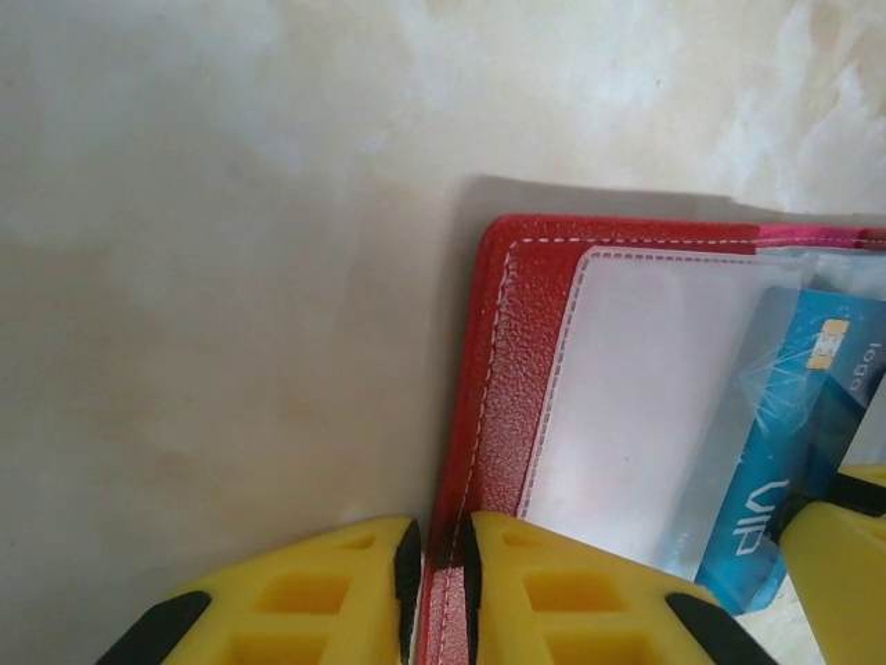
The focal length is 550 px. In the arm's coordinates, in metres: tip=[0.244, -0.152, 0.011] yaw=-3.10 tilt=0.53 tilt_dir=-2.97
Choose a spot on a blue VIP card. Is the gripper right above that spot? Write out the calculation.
Blue VIP card: pixel (828, 363)
Where the gripper would land: (438, 536)
Gap right in the image ≈ 0.090 m
Gap up in the image ≈ 0.017 m
Image right, in the arm's axes = (cos(yaw), sin(yaw)) = (cos(-3.10), sin(-3.10)) = (-0.999, -0.042)
Image up, in the arm's axes = (-sin(yaw), cos(yaw)) = (0.042, -0.999)
Move = gap right × image right + gap up × image up = 0.090 × (-0.999, -0.042) + 0.017 × (0.042, -0.999) = (-0.089, -0.021) m
New position = tip + move = (0.244, -0.152) + (-0.089, -0.021) = (0.155, -0.173) m
Length of the move = √((-0.089)² + (-0.021)²) = 0.091 m
Lined up (within 0.02 m)? 0.091 ≥ 0.02, so no
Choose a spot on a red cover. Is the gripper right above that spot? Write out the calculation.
Red cover: pixel (530, 252)
Where the gripper would land: (438, 536)
Gap right in the image ≈ 0.012 m
Gap up in the image ≈ 0.050 m
Image right, in the arm's axes = (cos(yaw), sin(yaw)) = (cos(-3.10), sin(-3.10)) = (-0.999, -0.042)
Image up, in the arm's axes = (-sin(yaw), cos(yaw)) = (0.042, -0.999)
Move = gap right × image right + gap up × image up = 0.012 × (-0.999, -0.042) + 0.050 × (0.042, -0.999) = (-0.010, -0.050) m
New position = tip + move = (0.244, -0.152) + (-0.010, -0.050) = (0.234, -0.202) m
Length of the move = √((-0.010)² + (-0.050)²) = 0.051 m
Lined up (within 0.02 m)? 0.051 ≥ 0.02, so no
